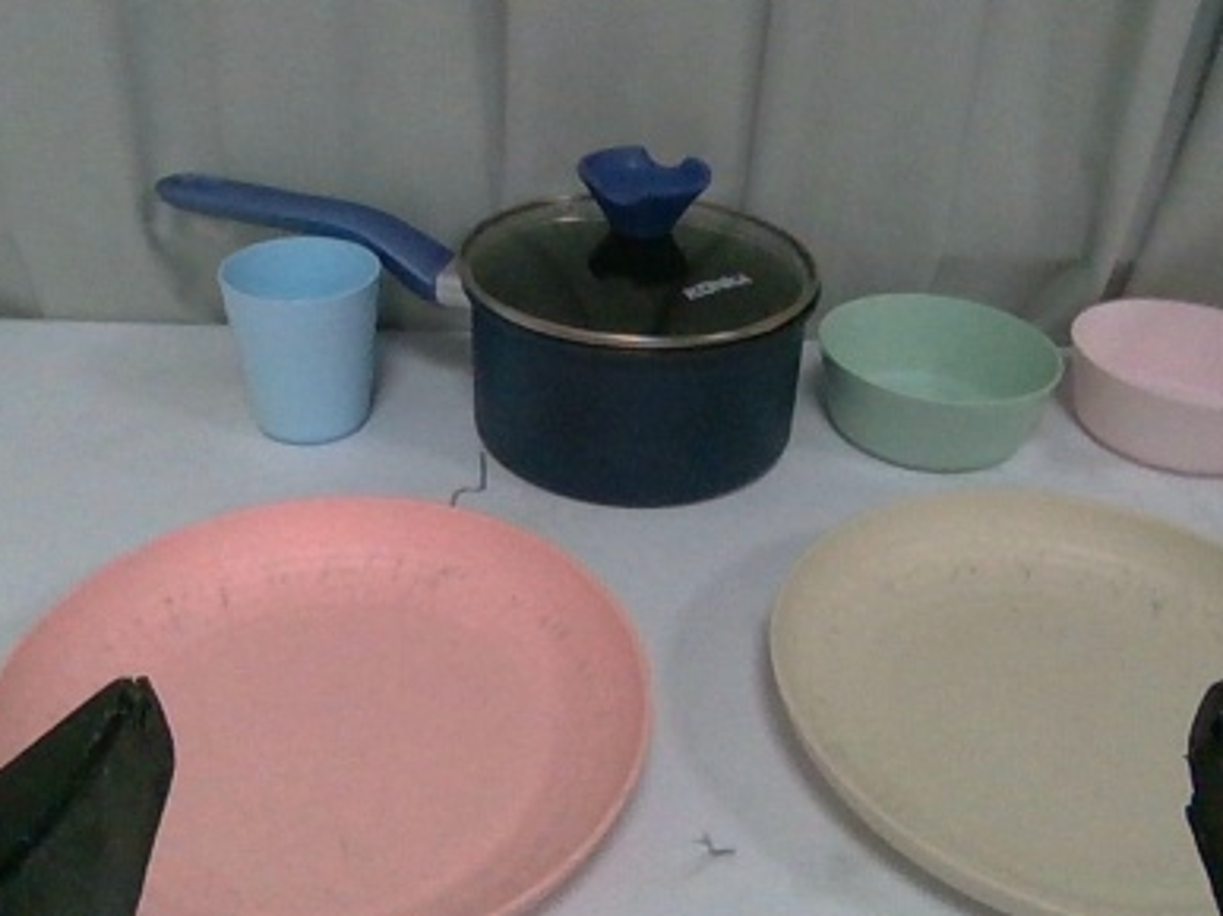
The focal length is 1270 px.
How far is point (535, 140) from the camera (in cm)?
64.7
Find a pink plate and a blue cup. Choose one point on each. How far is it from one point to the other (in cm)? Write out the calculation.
Pink plate: pixel (399, 683), depth ≈ 47.1 cm
Blue cup: pixel (295, 295), depth ≈ 63.5 cm
Gap across the image ≈ 17.6 cm
Depth gap = 63.5 − 47.1 = 16.4 cm
Total distance = √(gap across the image² + depth gap²) = √(17.6² + 16.4²) = 24.1 cm
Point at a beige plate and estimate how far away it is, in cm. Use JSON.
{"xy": [997, 658], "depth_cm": 48.7}
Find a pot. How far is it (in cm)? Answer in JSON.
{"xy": [576, 345], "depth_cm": 53.8}
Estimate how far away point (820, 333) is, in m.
0.653
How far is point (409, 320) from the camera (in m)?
0.722
